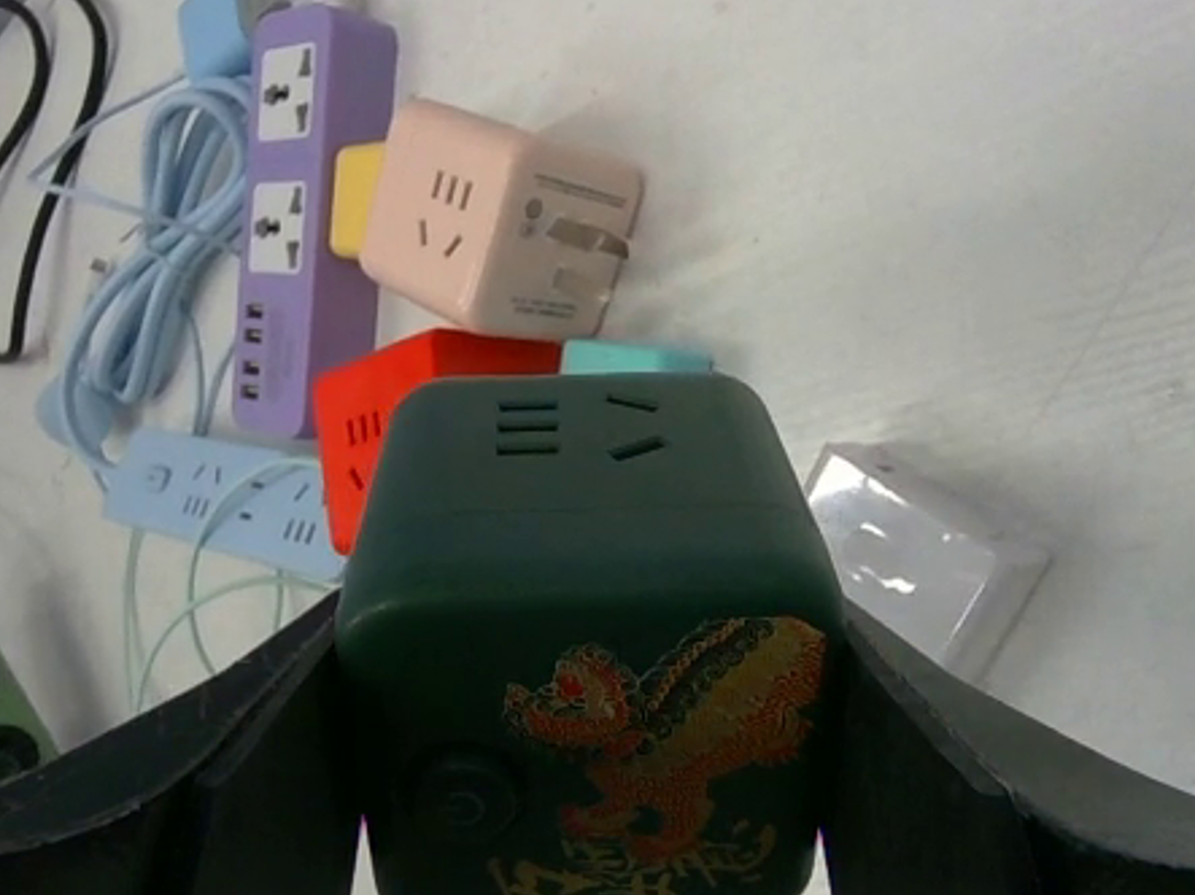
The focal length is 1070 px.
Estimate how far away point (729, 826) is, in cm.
11.9
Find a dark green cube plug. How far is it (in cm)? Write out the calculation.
Pixel: (592, 605)
Endpoints: (341, 661), (837, 642)
Apparent size = sqrt((837 - 341)^2 + (661 - 642)^2) = 496 px
Physical size ≈ 5.2 cm
Depth = focal length * physical size / apparent size = 1070 * 5.2 / 496 = 11.2 cm
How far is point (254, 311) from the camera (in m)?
0.409
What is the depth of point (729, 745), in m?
0.115
